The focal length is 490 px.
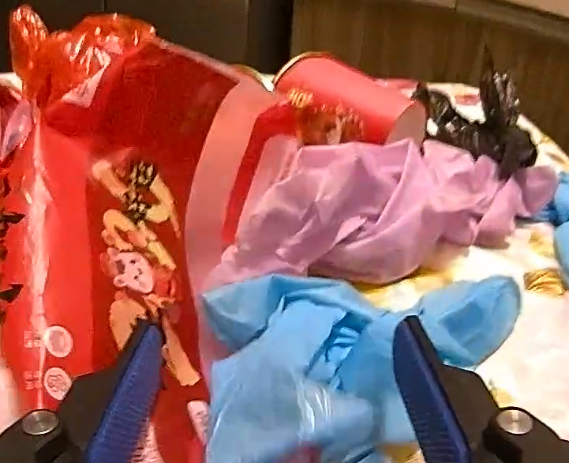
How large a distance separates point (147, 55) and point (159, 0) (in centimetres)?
82.0

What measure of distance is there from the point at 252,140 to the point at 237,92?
1.8 centimetres

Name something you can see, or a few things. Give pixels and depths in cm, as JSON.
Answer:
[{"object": "blue glove", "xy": [308, 364], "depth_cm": 12.4}]

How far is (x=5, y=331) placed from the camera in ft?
0.314

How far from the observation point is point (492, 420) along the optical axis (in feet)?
0.242

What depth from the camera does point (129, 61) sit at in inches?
5.98

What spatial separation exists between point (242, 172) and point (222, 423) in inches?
3.44

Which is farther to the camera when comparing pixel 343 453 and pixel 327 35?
pixel 327 35

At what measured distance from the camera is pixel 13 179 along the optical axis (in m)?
0.129

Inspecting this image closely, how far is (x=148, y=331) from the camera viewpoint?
4.09 inches

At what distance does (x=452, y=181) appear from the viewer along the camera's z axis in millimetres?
217

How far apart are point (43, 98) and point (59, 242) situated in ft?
0.370

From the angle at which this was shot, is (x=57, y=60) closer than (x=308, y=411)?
No

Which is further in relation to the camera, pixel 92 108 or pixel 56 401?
pixel 92 108

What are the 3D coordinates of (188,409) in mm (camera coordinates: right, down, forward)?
(-24, 44, 112)

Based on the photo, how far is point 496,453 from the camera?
7.0 centimetres

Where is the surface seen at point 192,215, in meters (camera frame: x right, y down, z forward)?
(-0.031, -0.005, 0.159)

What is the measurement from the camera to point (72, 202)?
0.127 meters
